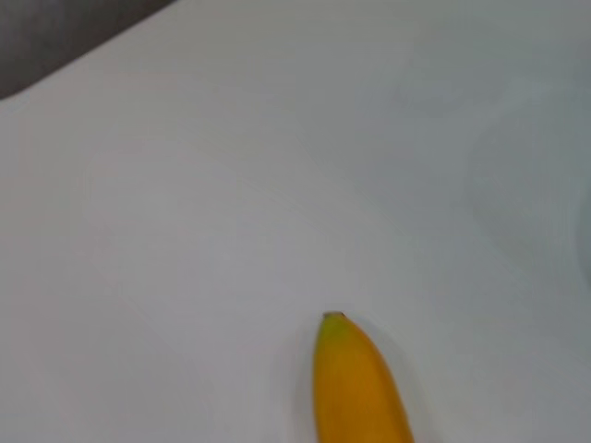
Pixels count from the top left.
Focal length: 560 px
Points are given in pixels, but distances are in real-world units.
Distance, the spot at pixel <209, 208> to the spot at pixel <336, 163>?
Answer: 0.077 meters
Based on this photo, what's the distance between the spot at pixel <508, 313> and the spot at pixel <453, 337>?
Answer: 0.027 meters
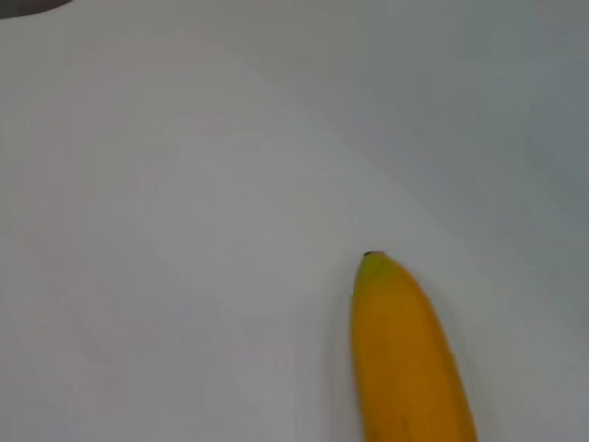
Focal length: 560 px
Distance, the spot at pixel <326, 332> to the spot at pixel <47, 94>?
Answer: 0.229 meters
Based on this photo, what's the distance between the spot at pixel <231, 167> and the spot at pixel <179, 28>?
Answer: 0.125 meters
